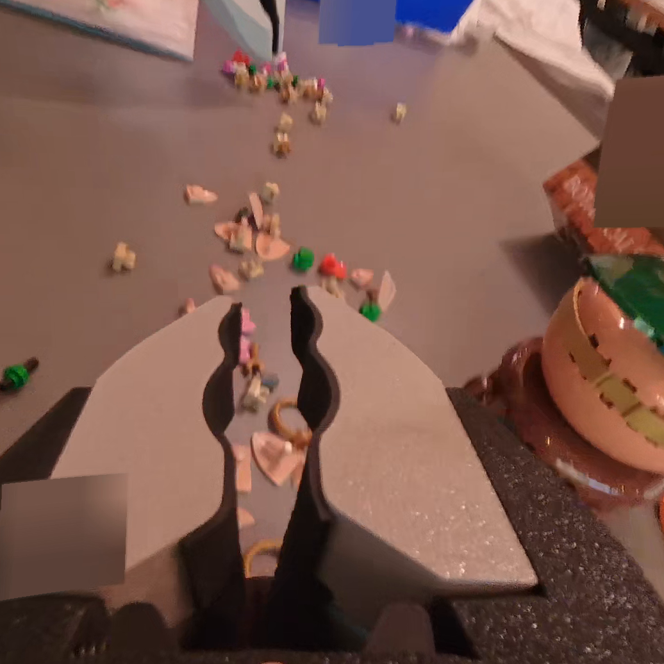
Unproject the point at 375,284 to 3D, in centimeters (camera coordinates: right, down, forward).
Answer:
(2.0, -2.3, 26.4)

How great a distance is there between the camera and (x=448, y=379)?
0.796 ft

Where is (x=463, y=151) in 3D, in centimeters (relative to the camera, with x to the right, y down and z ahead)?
(9.6, -13.7, 41.0)

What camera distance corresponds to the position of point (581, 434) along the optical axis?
0.665 feet

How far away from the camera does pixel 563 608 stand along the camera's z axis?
0.064m

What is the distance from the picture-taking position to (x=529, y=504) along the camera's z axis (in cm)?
7.6

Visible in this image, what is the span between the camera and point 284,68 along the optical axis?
366mm

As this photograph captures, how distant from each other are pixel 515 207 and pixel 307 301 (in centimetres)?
30.6

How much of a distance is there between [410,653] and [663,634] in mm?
31

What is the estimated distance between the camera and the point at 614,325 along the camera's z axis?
7.33 inches

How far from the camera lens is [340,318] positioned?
115 mm

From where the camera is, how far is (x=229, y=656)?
0.051 metres

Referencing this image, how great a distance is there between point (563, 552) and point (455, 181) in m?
0.333

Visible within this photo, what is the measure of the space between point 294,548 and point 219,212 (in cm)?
16.2

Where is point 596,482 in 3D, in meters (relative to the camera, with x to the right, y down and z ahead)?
(0.097, 0.057, 0.205)

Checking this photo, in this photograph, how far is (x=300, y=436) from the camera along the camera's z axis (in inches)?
7.35
